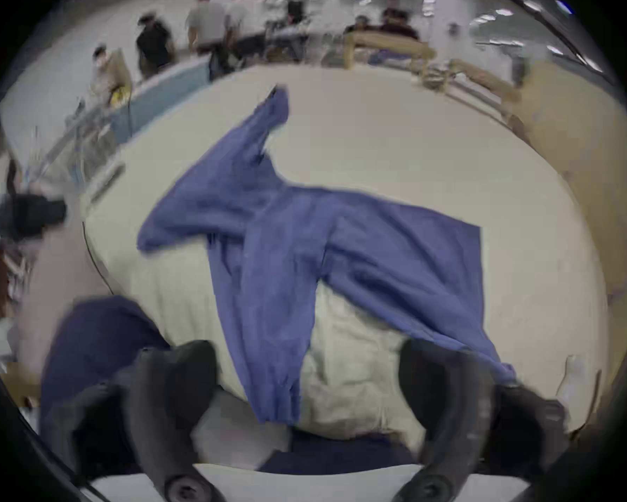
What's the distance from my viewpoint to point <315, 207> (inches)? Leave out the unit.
10.0
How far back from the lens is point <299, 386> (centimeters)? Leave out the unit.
15.8
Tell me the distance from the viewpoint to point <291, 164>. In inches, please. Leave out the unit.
12.3
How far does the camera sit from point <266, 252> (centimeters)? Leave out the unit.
21.8
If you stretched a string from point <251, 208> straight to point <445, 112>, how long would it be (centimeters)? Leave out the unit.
74.7
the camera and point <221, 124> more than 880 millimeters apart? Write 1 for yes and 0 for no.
0
